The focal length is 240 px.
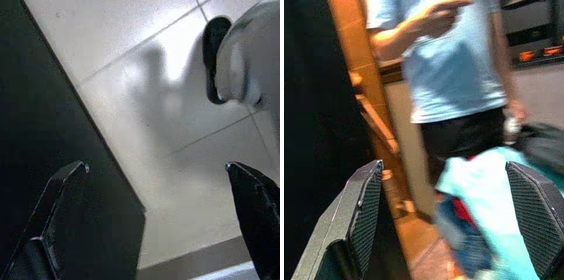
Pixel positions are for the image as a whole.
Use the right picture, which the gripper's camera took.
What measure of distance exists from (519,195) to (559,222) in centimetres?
2.7

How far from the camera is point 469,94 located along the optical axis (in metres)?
0.694

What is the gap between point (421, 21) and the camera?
54.1cm

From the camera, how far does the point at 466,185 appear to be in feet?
1.204

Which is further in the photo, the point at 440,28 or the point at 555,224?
the point at 440,28

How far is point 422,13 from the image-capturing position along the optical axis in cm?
52.7

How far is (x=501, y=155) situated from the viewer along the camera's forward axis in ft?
1.278

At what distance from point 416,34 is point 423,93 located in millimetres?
186

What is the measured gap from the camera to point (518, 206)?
0.102m

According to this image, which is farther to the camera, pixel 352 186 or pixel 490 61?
pixel 490 61

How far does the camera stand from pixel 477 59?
0.677m

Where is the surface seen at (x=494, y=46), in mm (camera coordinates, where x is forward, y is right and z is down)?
(718, 217, -287)

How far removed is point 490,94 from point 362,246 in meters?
0.684

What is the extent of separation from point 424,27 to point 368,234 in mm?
556

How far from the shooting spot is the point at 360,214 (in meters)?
0.080

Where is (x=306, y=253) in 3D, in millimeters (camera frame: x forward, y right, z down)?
(67, -33, 32)

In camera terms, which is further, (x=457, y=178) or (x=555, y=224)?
(x=457, y=178)
